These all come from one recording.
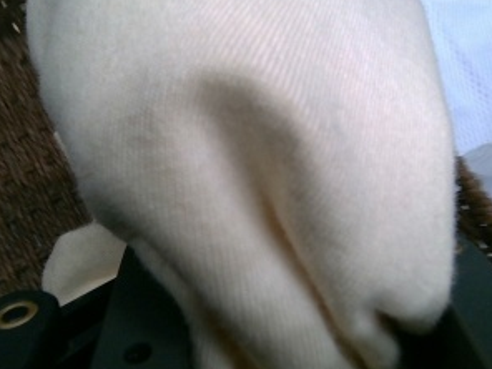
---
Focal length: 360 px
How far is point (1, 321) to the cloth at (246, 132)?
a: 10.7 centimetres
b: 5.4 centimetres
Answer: b
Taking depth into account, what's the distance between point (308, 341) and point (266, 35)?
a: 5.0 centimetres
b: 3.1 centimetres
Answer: a
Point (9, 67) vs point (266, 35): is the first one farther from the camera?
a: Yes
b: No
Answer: a
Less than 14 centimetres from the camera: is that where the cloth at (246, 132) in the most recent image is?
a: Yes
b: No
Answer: a
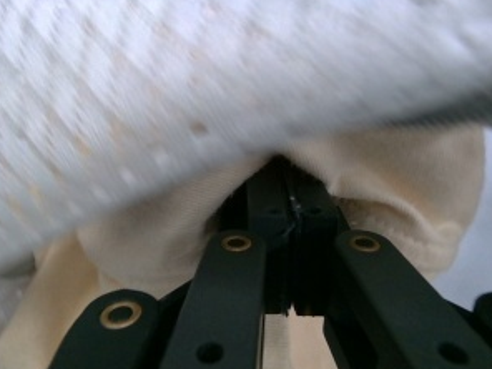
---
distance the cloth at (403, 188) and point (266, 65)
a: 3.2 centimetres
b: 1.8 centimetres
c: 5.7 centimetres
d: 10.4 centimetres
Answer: c
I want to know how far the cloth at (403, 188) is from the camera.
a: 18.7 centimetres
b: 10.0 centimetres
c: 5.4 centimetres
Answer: b
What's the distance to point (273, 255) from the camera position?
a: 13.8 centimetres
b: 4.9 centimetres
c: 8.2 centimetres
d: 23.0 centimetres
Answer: c
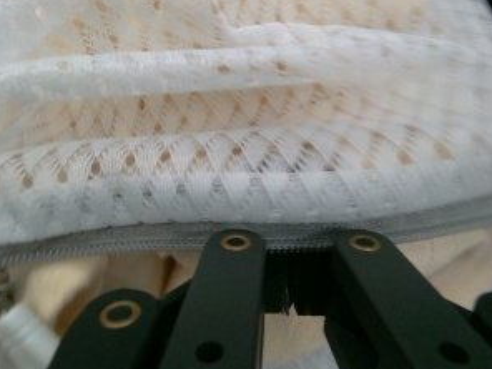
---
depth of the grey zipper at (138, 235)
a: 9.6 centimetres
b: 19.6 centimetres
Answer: a
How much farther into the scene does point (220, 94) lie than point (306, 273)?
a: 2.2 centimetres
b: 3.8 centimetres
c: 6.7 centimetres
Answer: b
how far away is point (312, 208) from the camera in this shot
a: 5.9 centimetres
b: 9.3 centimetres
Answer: b
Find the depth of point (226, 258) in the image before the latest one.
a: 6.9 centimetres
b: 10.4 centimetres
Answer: a
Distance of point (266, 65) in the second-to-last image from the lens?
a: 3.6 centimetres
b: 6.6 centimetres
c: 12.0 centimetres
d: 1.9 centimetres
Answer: b
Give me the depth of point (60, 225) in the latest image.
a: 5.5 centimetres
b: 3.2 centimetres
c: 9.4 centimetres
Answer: c
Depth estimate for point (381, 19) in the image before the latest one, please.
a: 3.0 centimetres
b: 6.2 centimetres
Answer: b
